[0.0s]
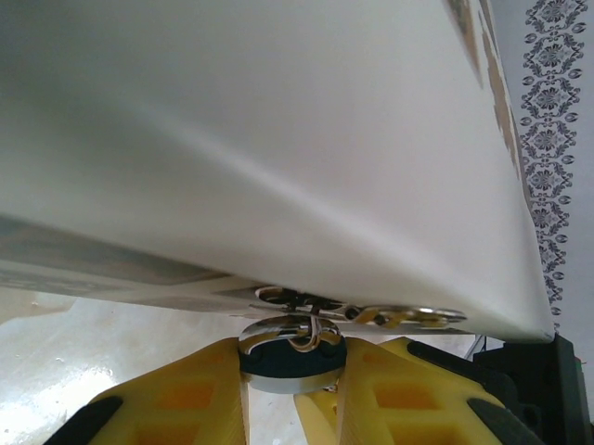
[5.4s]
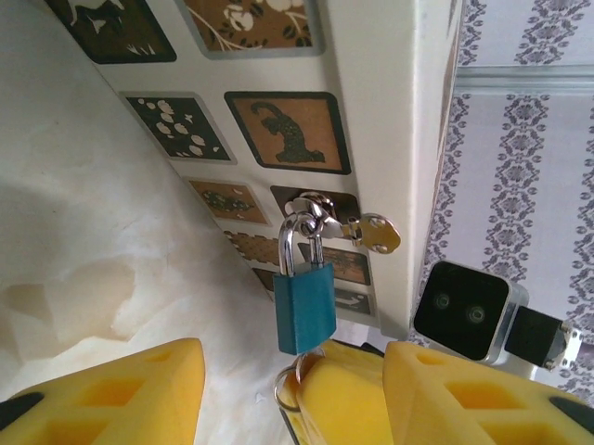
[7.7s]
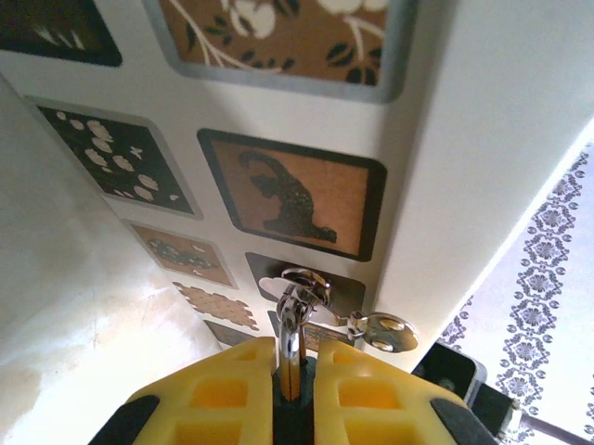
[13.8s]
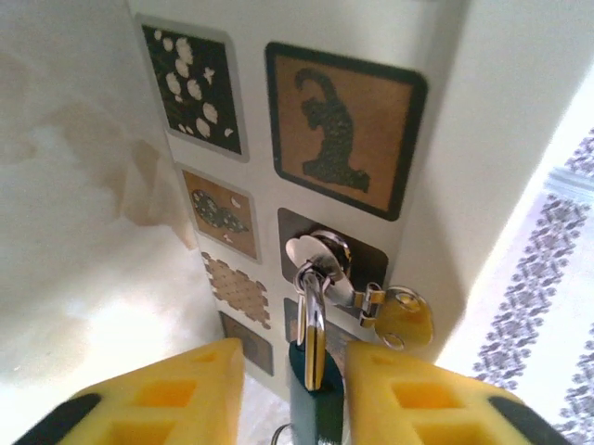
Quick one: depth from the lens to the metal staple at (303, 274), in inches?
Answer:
It's about 3.5 inches away.
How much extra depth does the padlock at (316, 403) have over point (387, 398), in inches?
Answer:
0.8 inches, approximately.
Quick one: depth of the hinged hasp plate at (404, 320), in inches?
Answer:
Maybe 3.3 inches.
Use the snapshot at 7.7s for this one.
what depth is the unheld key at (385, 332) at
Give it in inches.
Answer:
The depth is 3.4 inches.
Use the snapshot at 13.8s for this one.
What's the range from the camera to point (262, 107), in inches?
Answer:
Point (262, 107) sits about 3.0 inches away.
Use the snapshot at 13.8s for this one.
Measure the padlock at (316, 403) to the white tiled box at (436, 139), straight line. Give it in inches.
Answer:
Straight line: 2.5 inches.
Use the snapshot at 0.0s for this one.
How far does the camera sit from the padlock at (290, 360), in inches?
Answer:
Close to 3.3 inches.
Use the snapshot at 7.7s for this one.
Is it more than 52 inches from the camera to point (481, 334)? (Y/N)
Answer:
N
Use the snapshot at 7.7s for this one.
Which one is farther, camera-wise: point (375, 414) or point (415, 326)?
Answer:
The more distant is point (415, 326).
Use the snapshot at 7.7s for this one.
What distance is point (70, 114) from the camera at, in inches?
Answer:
2.6 inches.
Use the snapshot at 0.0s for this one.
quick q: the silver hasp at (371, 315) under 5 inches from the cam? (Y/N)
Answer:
Y
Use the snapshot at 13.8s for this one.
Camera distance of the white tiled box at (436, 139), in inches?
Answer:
2.3 inches.
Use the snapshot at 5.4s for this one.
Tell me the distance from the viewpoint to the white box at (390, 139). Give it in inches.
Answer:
Roughly 3.1 inches from the viewpoint.
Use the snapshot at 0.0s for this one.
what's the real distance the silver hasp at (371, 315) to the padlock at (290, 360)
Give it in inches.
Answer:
I get 0.9 inches.
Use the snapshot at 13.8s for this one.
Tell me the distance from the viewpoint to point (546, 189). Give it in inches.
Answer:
That's 27.8 inches.
